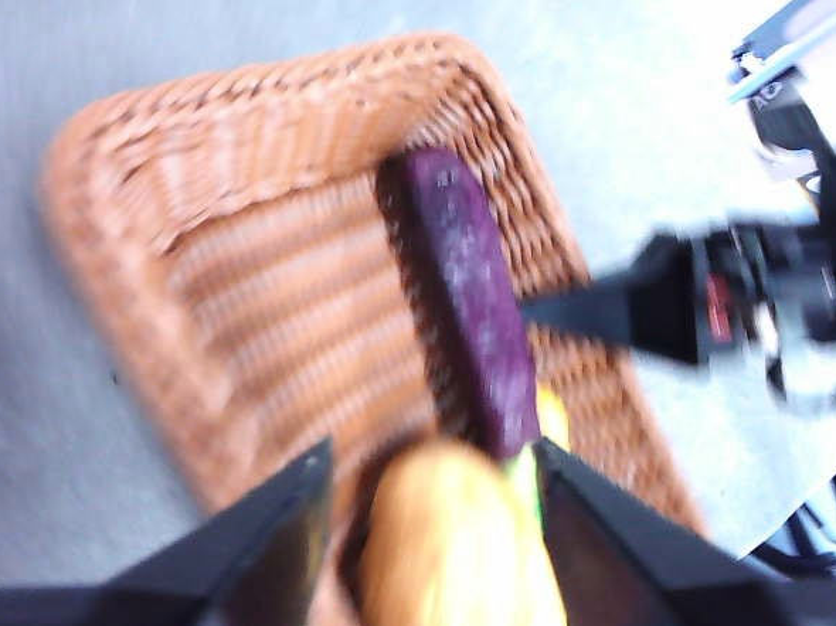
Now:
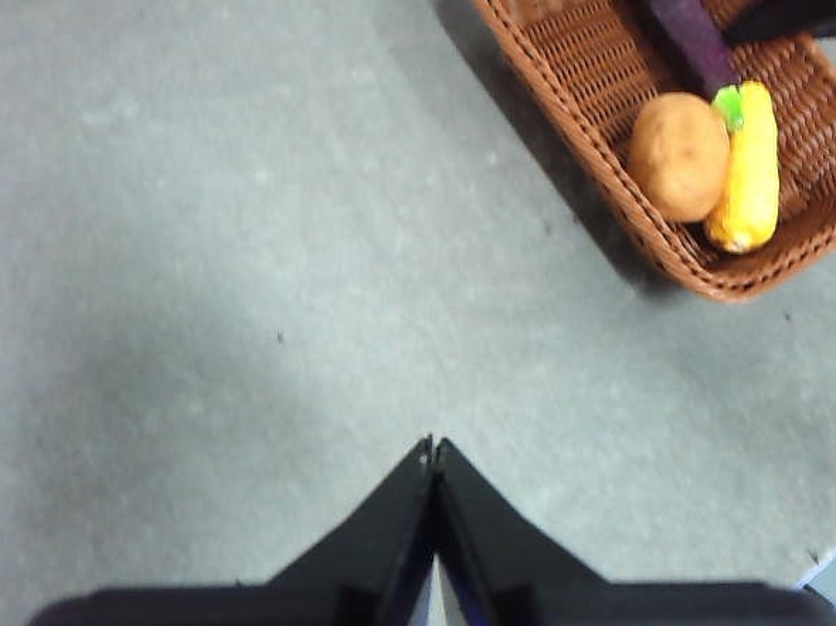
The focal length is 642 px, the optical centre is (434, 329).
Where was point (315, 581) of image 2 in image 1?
on the gripper
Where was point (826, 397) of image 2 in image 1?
hidden
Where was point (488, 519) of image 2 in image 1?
on the gripper
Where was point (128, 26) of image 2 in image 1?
out of view
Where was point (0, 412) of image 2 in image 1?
out of view
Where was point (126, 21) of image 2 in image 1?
out of view
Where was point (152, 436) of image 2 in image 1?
out of view
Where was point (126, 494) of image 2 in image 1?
out of view
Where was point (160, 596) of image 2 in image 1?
on the gripper
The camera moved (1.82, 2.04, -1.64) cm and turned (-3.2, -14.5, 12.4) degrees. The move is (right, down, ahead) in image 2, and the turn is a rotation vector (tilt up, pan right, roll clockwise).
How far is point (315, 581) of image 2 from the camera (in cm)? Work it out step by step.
In image 1: it moves with the camera, so can't triangulate
Depth by eye ≈ 7.9 cm
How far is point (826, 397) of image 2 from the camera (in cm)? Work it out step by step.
In image 1: hidden, so can't triangulate
Depth by eye ≈ 42.2 cm
